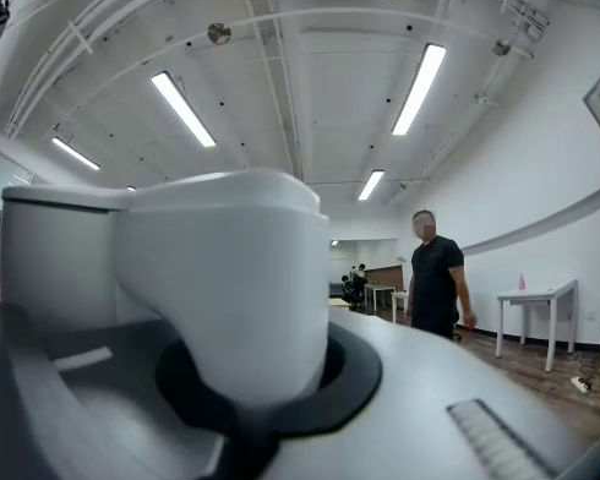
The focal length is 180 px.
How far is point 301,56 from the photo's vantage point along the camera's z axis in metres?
1.390

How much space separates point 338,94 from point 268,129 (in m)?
1.275

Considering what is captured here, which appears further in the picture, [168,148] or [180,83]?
[168,148]

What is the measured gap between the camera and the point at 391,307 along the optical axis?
5757 millimetres

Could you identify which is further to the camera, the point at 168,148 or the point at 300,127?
the point at 168,148

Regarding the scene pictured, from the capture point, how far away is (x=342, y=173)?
12.679ft

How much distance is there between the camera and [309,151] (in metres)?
3.058

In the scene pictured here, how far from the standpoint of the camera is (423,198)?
364.4 cm

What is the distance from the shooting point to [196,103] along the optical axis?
2.028 metres

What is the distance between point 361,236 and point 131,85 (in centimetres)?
572.4

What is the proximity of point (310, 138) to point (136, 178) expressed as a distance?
540.8cm

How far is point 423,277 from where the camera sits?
1.334 m

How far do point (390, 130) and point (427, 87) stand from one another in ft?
4.378

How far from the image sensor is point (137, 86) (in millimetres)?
1484

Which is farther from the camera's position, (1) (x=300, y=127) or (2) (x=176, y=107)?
(1) (x=300, y=127)

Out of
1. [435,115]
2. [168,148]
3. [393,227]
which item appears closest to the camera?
[435,115]

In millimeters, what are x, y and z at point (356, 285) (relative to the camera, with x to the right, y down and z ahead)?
(1860, 1519, 6062)

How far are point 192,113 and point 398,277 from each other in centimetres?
629.8

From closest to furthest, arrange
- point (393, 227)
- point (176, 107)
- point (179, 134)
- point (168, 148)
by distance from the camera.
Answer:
point (176, 107) → point (179, 134) → point (168, 148) → point (393, 227)

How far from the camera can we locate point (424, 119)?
2.127 m

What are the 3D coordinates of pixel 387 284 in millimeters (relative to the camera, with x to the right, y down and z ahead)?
(3024, 1593, 6270)

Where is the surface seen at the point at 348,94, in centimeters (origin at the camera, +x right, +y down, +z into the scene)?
(68.8, -184.3, 194.1)

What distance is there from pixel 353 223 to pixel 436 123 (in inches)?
122.93
